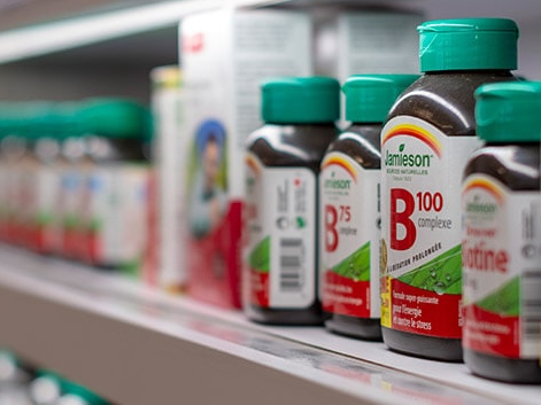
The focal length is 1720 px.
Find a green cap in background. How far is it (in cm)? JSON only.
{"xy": [469, 45], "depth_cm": 68.3}
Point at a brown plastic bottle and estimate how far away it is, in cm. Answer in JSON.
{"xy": [433, 181], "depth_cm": 68.9}
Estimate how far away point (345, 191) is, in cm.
76.3
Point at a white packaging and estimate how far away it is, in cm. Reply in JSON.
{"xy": [228, 126], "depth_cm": 87.9}
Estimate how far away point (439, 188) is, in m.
0.688
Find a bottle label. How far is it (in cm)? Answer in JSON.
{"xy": [422, 226], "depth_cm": 69.5}
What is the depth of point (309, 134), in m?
0.799
